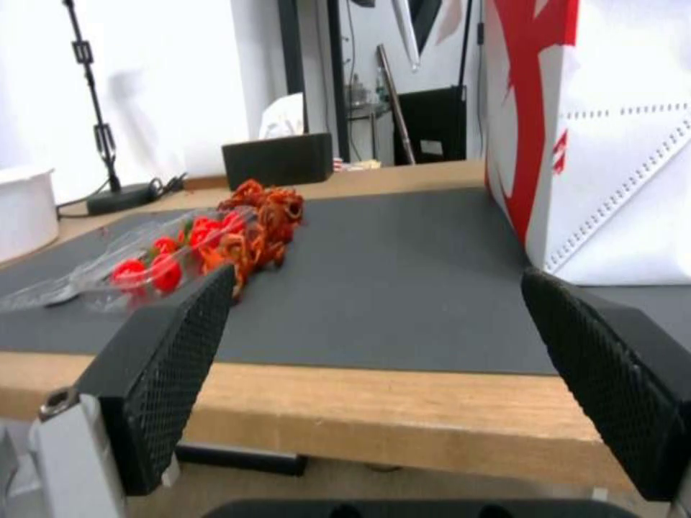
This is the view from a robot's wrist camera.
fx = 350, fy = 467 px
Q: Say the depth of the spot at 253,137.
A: 91.4 cm
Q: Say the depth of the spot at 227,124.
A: 84.8 cm
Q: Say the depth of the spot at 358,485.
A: 112.5 cm
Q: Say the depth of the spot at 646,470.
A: 7.0 cm
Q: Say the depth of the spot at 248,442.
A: 19.8 cm
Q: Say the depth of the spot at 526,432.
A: 16.2 cm
